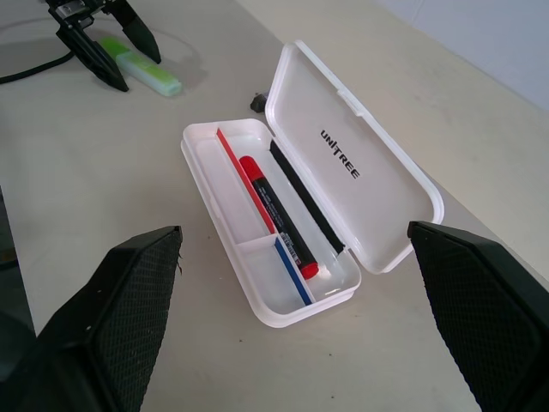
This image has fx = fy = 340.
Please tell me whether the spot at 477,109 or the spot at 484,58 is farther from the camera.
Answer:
The spot at 484,58
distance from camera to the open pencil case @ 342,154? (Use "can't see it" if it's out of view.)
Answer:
26.8 centimeters
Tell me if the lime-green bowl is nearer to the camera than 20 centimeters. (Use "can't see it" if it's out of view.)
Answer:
can't see it
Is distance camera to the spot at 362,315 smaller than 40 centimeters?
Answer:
Yep
